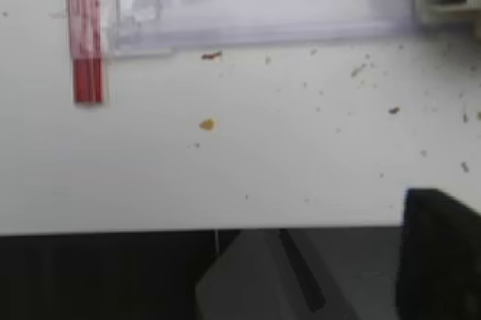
Are my fingertips within 10 cm of the red strip at pixel (87, 31)? True or false? -> False
